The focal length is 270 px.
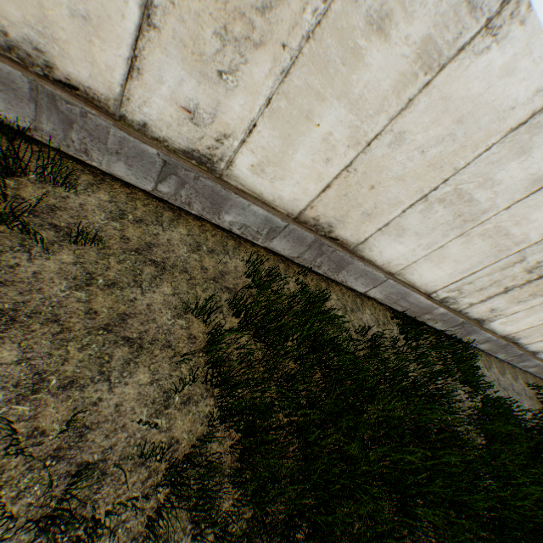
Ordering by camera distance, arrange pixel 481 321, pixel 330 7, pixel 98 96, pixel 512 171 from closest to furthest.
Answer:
1. pixel 330 7
2. pixel 98 96
3. pixel 512 171
4. pixel 481 321

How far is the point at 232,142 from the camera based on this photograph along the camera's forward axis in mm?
3125

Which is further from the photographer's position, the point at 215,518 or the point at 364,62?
the point at 364,62

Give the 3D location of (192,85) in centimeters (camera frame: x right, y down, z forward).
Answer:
(-78, -184, 268)

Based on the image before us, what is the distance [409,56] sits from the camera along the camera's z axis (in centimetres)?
253

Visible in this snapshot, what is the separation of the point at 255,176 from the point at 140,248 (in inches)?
66.0

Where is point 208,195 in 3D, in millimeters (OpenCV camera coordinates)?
(-848, -1018, 3641)

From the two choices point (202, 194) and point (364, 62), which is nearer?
point (364, 62)

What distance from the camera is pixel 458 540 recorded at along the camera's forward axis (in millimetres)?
3268

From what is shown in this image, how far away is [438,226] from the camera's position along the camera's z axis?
4.20 metres

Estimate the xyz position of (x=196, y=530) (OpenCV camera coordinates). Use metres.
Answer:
(-0.61, 2.10, 2.20)

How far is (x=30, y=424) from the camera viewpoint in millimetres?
1965

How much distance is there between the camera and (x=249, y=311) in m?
3.75

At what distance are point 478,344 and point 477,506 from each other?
4941 millimetres

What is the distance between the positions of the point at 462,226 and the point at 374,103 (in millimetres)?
2565

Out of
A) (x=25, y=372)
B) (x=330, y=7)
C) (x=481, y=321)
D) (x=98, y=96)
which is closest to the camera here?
(x=25, y=372)

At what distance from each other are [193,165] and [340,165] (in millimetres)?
1815

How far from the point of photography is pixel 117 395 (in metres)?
2.36

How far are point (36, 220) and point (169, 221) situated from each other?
1.40 metres

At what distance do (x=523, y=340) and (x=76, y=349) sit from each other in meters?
10.3

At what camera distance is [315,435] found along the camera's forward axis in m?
2.84

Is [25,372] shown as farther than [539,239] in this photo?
No

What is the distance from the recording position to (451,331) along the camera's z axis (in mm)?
7020
